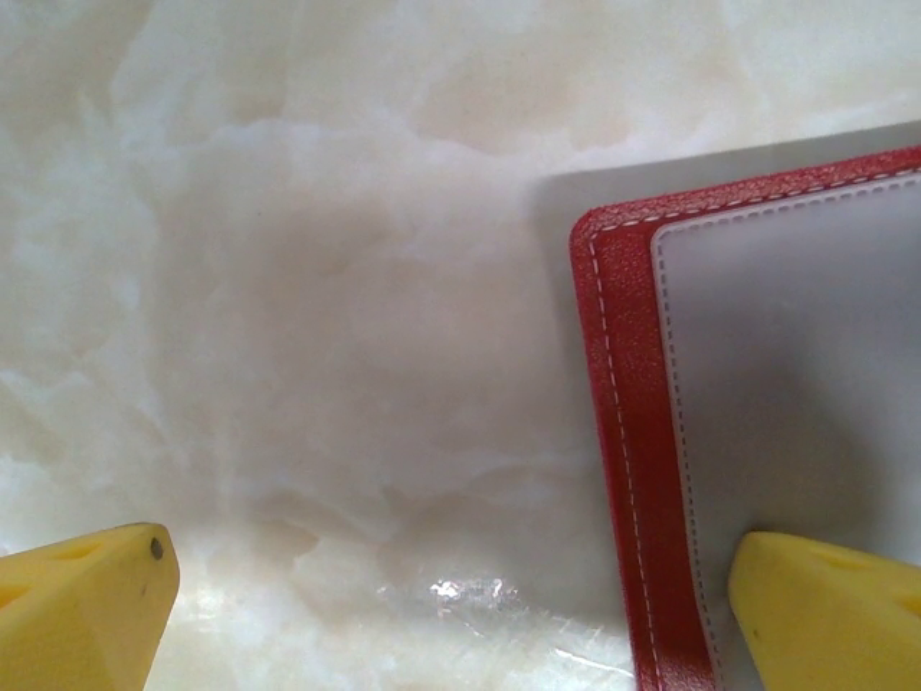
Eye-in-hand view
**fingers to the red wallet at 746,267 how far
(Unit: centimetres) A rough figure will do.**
7 cm.

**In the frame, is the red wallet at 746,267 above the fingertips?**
Yes.

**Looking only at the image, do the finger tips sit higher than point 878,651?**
Yes.

